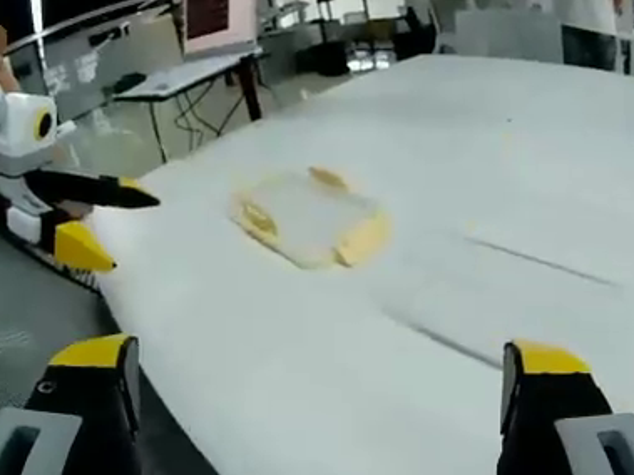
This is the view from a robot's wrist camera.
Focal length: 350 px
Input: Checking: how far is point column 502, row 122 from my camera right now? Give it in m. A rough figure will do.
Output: Point column 502, row 122 lies at roughly 0.50 m from the camera.
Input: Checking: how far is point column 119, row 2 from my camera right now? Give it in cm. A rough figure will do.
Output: The distance from the camera to point column 119, row 2 is 390 cm.
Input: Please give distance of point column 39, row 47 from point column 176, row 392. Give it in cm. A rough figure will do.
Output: The Euclidean distance from point column 39, row 47 to point column 176, row 392 measures 579 cm.
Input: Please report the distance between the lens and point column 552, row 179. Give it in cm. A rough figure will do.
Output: From where the picture was taken, point column 552, row 179 is about 34 cm away.
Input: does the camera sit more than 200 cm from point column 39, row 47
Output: yes
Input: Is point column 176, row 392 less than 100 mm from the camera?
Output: no
